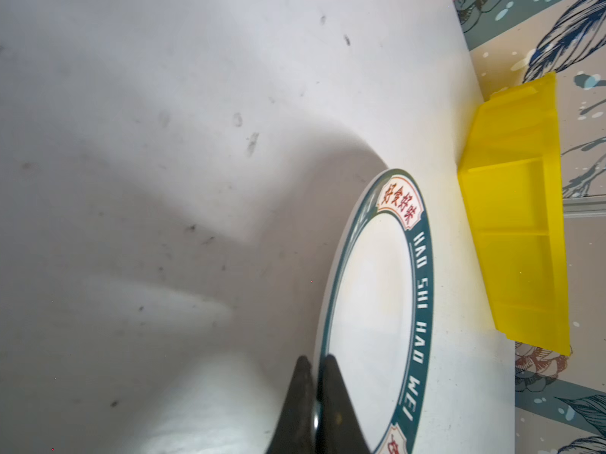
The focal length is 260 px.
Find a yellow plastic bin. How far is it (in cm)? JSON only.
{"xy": [509, 172], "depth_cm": 29.6}
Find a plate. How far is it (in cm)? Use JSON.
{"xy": [375, 324], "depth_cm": 16.8}
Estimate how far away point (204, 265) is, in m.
0.094
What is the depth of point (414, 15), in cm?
25.6
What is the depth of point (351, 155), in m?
0.164
